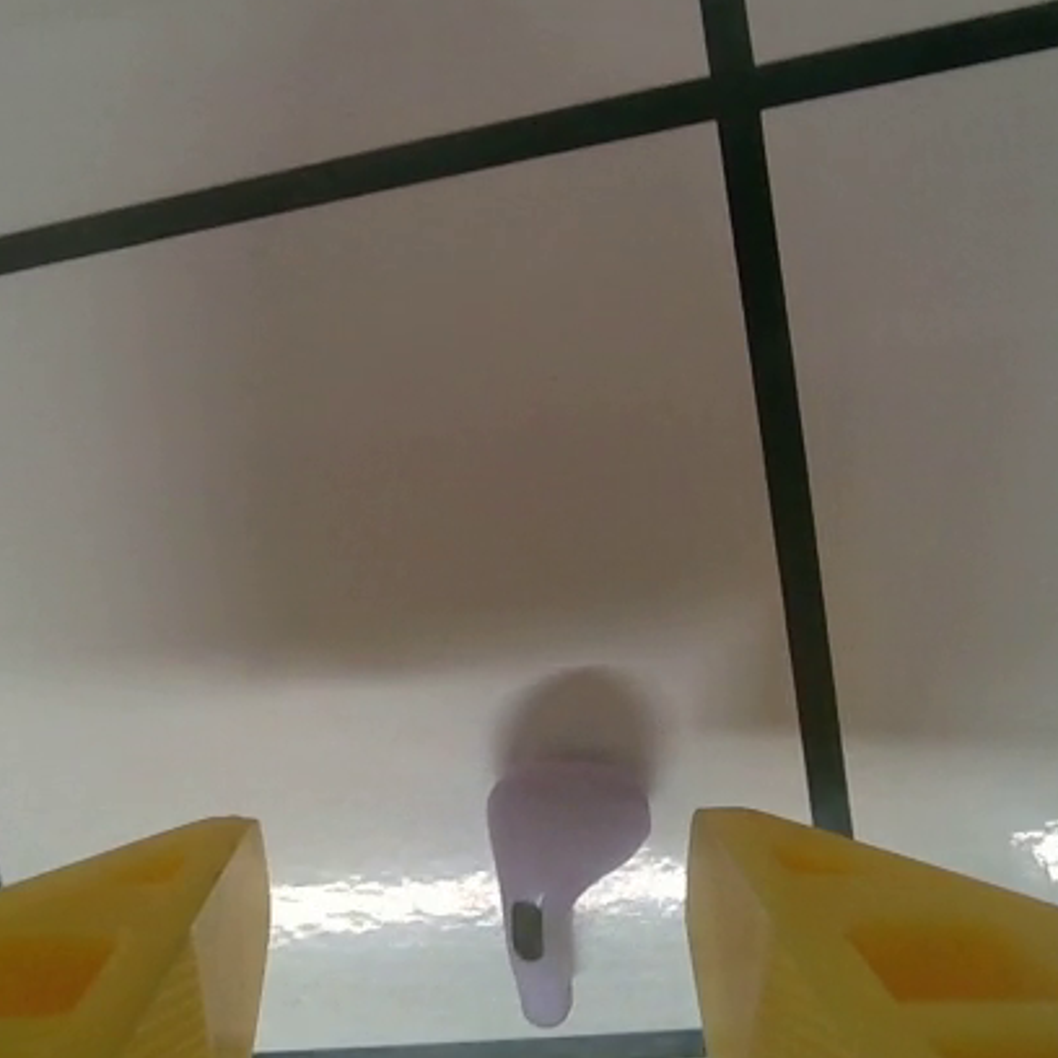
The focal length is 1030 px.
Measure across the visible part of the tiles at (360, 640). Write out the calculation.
Actual size: about 9.5 cm
Edge pixels: (271, 220), (444, 1037)
Apparent size = sqrt((444 - 271)^2 + (1037 - 220)^2) = 835 px
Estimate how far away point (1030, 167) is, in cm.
9.1
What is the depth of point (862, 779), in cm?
10.6
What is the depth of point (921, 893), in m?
0.07
